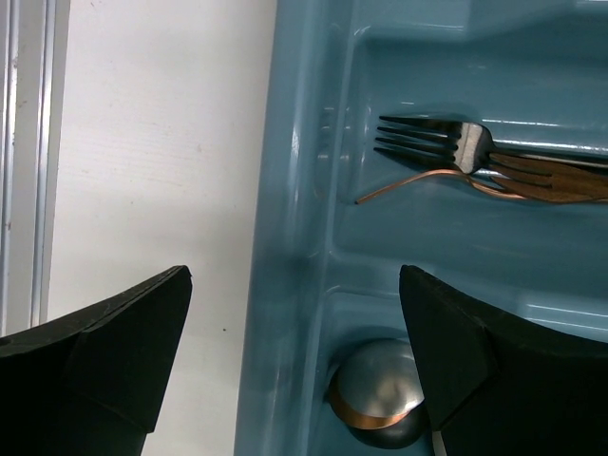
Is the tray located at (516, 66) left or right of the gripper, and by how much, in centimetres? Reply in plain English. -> The side offset from the fingertips to the tray located at (516, 66) works out to 10.8 centimetres right.
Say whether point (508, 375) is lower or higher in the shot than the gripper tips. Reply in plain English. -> Point (508, 375) is lower in the shot.
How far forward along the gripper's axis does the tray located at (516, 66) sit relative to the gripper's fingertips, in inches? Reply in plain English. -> In the pointing direction, the distance still to close between the jaws and the tray located at (516, 66) is 3.7 inches.
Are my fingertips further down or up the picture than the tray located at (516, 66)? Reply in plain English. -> The fingertips are further down in the picture.
